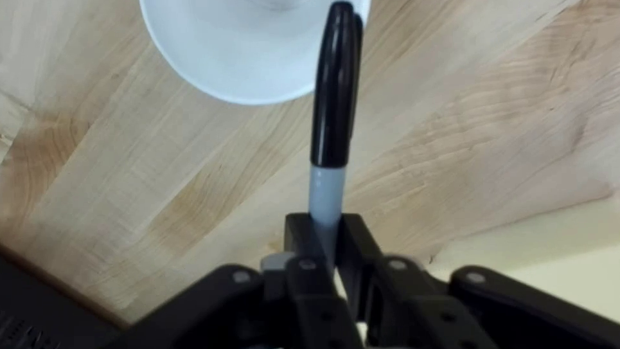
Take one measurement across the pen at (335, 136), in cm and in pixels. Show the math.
Physical span ≈ 1.2 cm
Edges: (312, 134), (350, 138)
Span in the image = sqrt((350 - 312)^2 + (138 - 134)^2) = 38 px
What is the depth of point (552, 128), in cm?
29.7
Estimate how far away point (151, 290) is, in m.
0.468
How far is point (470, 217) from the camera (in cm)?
34.8
